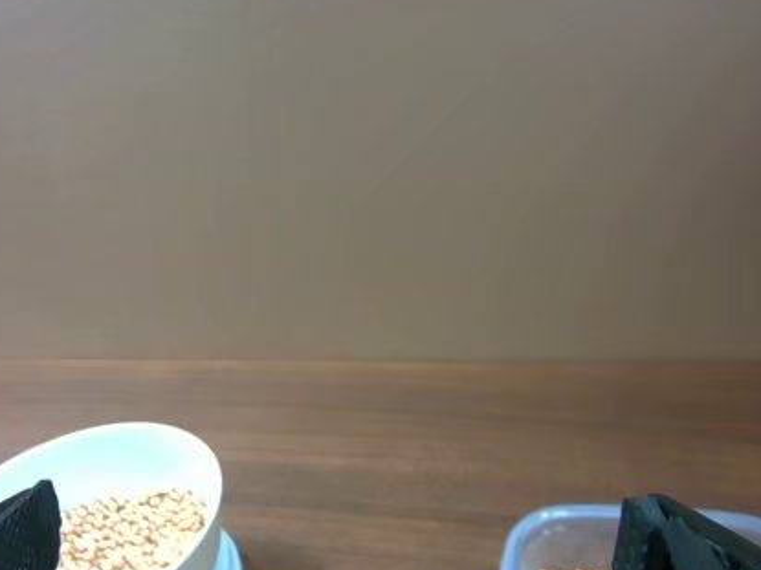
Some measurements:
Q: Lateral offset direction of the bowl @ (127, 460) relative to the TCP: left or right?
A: left
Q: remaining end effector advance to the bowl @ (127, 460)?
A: 255mm
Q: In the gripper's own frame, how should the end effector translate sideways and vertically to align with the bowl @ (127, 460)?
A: 155mm to the left, then 199mm down
